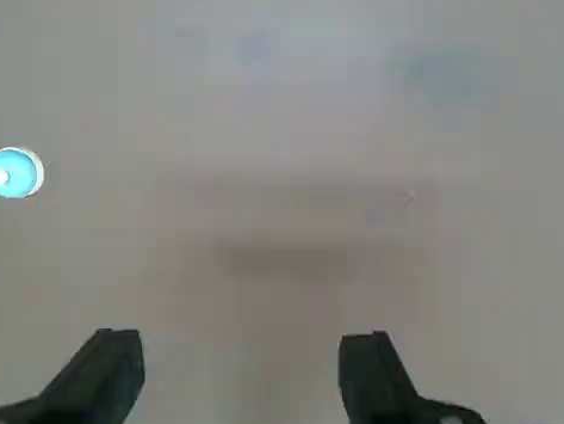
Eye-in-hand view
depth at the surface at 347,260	59.9 cm
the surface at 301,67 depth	53.7 cm
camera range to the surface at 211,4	51.8 cm
